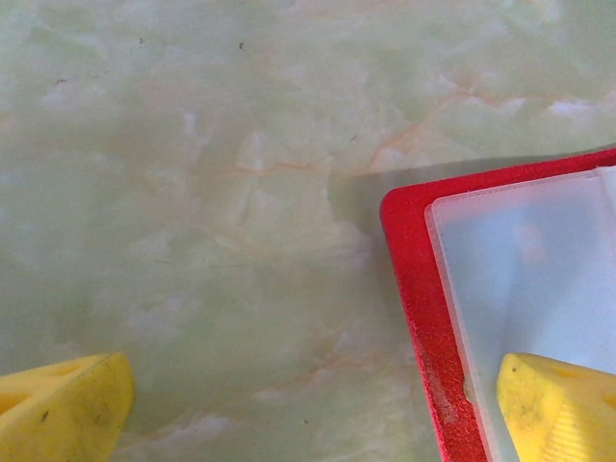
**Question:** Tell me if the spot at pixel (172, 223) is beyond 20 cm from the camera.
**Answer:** No.

